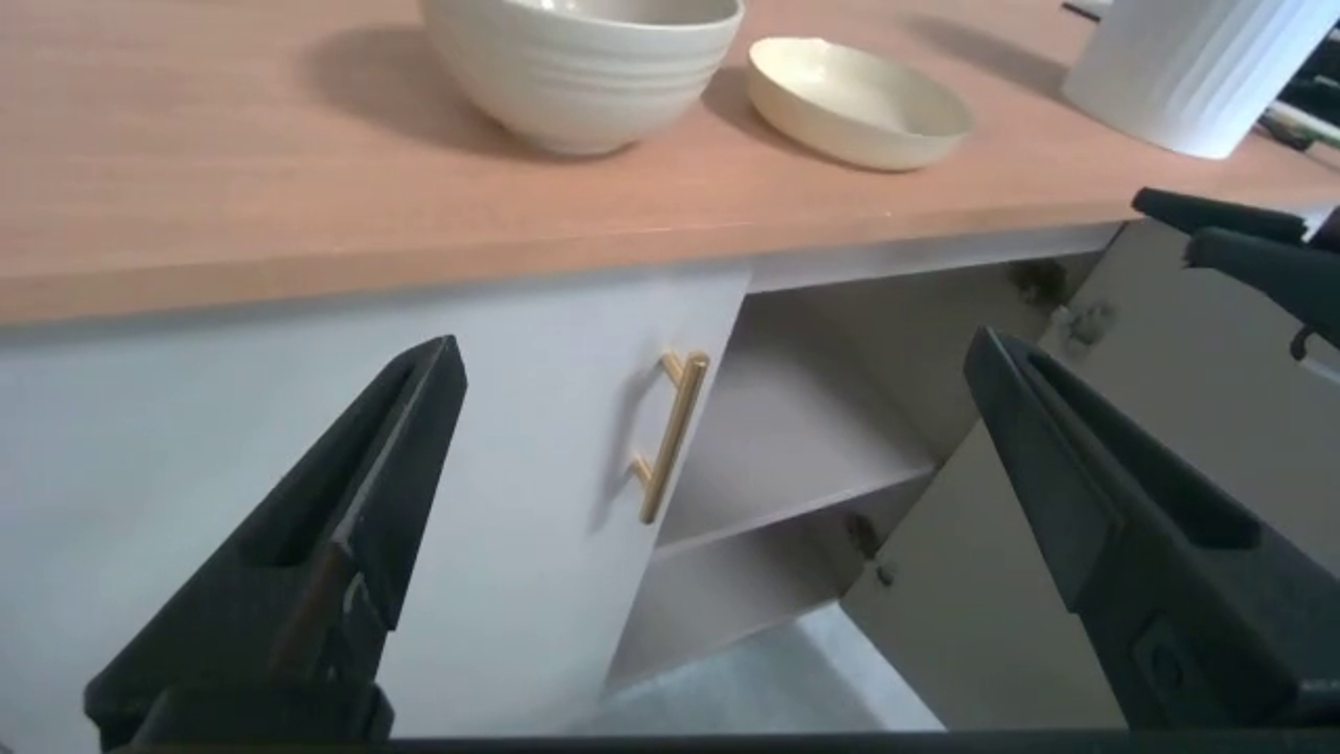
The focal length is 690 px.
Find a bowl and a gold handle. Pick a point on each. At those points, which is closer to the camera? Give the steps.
Bowl: at (583, 72), depth ~ 25.7 cm
Gold handle: at (685, 373), depth ~ 36.3 cm
Compare the depths: 25.7 < 36.3
Answer: bowl
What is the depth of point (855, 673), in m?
1.038
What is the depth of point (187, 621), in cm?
6.7
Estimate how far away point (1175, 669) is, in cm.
7.5
